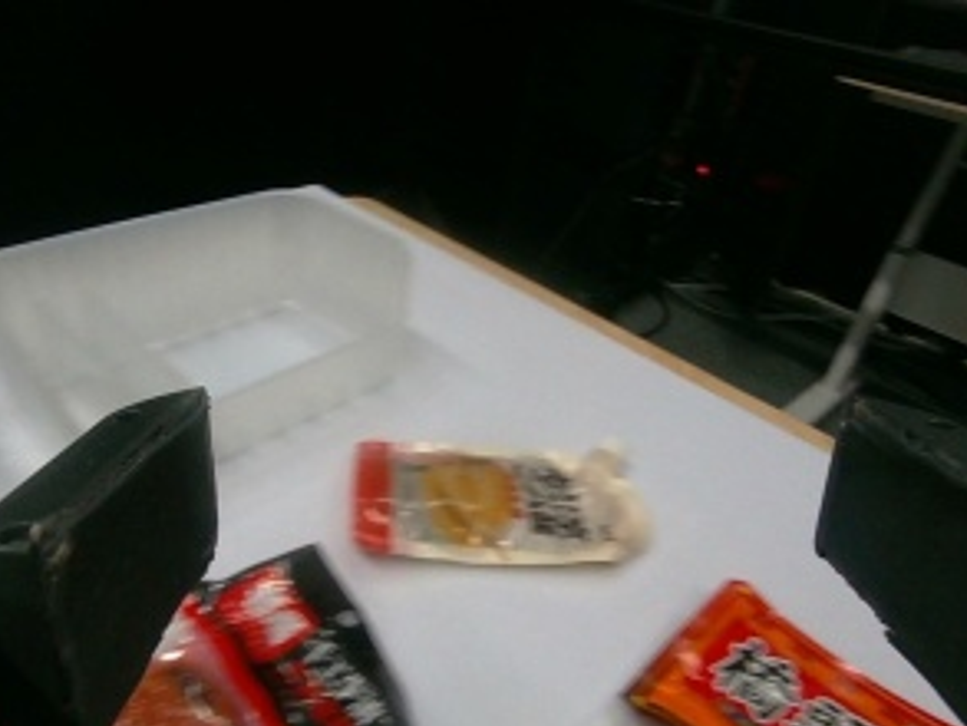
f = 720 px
Prompt: So that the arms' paths don't cross, which object should the right-hand arm in the image handle, the red-and-black snack pouch or the packet near <457, 503>?
Response: The packet

Prompt: If the image is turned a quarter turn clockwise, does the packet near <457, 503> end up lower or higher than the red-and-black snack pouch?
Response: Lower

